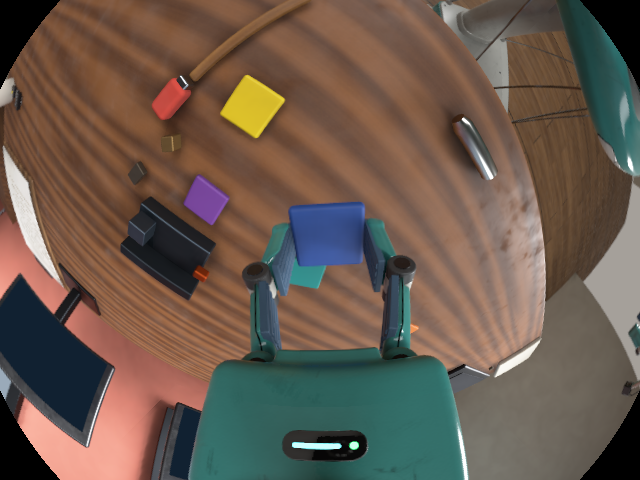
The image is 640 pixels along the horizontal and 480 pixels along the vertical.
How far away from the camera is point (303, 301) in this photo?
324 millimetres

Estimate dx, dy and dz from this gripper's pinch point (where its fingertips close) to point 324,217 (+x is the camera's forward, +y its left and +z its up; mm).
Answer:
(-6, 3, 18)

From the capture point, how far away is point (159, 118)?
0.497ft

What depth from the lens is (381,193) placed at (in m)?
0.220

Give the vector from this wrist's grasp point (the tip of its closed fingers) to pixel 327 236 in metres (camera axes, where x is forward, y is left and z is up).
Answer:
(0.002, 0.001, 0.007)

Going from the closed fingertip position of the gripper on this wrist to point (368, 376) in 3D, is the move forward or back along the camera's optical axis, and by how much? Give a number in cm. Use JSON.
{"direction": "back", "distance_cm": 9.0}

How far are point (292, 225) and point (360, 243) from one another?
0.047 meters

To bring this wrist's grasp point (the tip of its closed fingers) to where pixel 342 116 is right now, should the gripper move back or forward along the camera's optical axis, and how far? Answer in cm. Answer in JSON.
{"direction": "forward", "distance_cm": 4.0}

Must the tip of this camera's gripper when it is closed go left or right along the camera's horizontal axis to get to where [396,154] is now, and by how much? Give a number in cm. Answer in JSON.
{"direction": "right", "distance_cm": 7.2}

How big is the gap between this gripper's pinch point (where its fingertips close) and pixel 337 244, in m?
0.009

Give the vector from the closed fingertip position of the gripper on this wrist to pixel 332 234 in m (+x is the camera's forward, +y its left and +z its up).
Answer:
(0.001, -0.003, 0.008)

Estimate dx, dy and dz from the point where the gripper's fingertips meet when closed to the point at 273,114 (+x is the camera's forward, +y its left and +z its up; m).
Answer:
(0.033, 0.048, 0.120)

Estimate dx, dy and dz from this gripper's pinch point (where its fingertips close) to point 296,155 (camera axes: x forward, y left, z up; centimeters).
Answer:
(6.3, 2.9, 8.8)

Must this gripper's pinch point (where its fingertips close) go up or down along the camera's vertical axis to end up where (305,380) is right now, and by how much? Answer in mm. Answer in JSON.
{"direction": "down", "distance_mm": 32}

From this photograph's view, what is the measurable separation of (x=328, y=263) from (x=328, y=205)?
1.75 inches

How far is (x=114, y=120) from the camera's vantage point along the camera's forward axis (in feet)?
0.505

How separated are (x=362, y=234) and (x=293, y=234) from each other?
45 millimetres

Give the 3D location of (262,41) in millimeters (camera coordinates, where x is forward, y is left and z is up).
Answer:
(131, 53, 183)

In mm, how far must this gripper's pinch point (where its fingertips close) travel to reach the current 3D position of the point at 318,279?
156

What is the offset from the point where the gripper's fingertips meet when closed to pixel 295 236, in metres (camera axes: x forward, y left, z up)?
(0.003, 0.022, 0.007)
